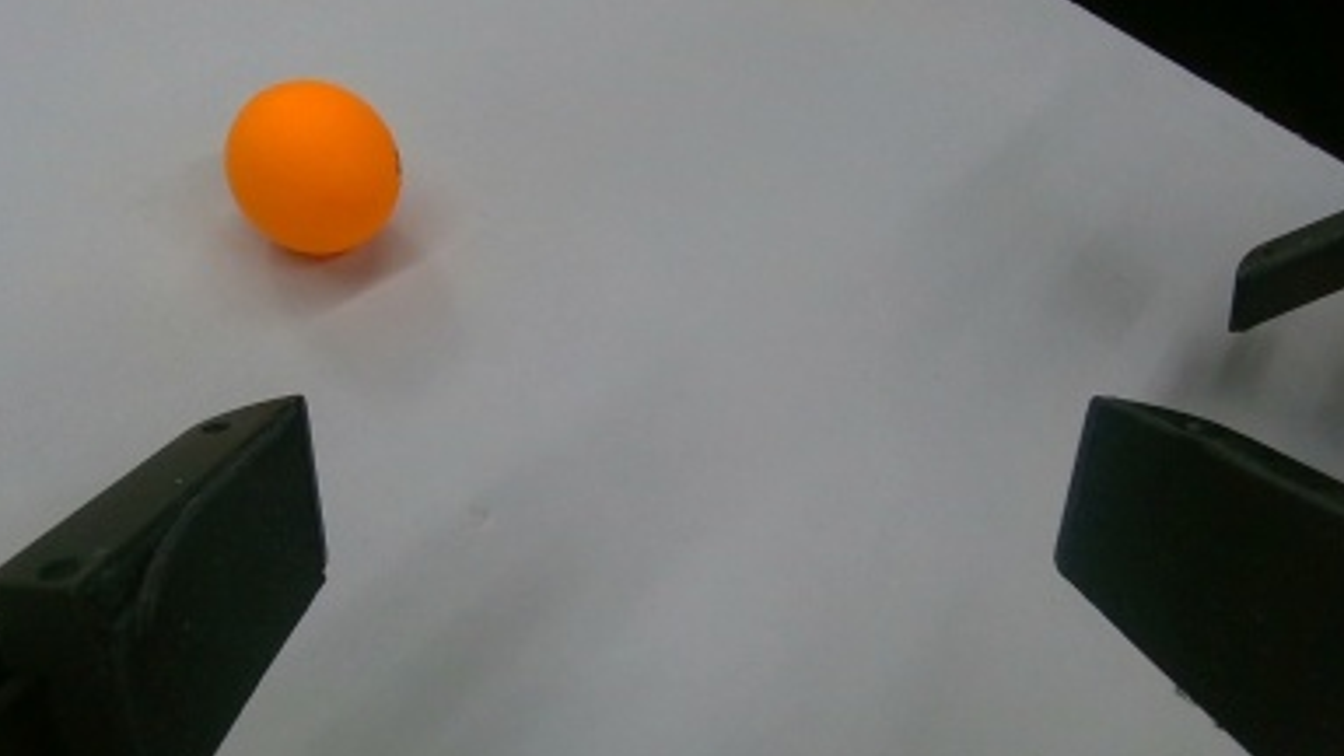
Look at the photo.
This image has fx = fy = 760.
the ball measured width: 3.9 cm.
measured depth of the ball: 17.1 cm.
